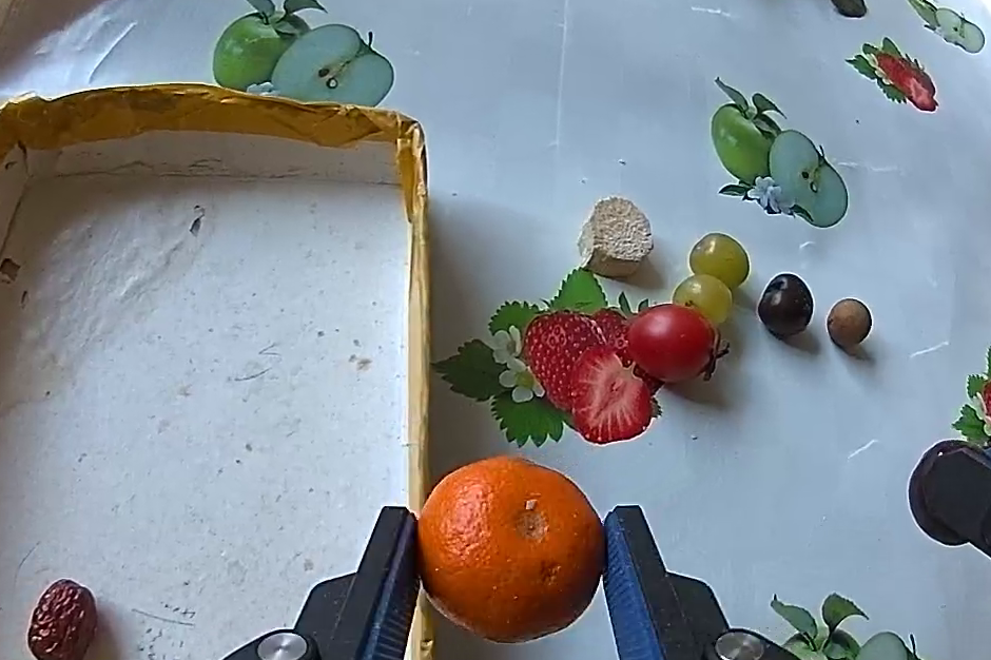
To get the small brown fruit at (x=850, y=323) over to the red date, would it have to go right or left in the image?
Left.

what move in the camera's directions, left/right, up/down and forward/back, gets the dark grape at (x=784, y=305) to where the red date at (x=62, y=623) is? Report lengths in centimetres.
25.3cm left, 10.2cm down and 11.3cm back.

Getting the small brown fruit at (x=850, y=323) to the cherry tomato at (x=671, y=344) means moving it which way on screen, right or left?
Left.

